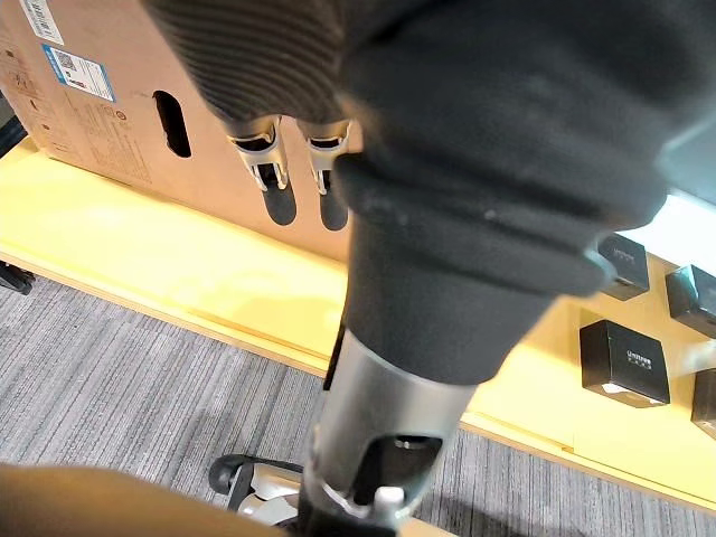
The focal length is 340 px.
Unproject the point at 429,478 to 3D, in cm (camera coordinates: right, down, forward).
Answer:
(1.3, 4.4, 7.4)

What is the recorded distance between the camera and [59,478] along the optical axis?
0.252ft

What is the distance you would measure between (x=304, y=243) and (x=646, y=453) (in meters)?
0.55

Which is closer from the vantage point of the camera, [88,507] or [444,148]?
[444,148]

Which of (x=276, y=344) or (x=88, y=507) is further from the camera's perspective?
(x=276, y=344)

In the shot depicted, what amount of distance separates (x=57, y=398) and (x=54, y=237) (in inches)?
9.49

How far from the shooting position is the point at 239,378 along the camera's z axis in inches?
21.06

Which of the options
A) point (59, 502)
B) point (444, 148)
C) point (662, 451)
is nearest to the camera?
point (444, 148)

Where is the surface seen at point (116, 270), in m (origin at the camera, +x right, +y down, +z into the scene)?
(-0.285, -0.011, 0.380)

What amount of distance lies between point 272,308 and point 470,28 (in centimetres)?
39.6

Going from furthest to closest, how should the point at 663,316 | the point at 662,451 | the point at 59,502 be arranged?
1. the point at 663,316
2. the point at 662,451
3. the point at 59,502

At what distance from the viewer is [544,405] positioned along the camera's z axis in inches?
17.71

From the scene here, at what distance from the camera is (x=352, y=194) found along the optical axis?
0.05m

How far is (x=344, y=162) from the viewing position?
0.175 ft

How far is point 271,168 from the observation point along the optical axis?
0.14 metres

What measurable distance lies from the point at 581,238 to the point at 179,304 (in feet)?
1.37

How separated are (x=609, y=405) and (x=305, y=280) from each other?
0.46m

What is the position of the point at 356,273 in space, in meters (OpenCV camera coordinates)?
(-0.002, -0.001, 0.053)

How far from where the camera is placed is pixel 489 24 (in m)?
0.04

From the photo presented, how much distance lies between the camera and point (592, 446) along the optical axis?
444mm

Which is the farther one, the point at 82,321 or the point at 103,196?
the point at 82,321

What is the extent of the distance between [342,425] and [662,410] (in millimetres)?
647

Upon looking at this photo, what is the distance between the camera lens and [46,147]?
0.40 m
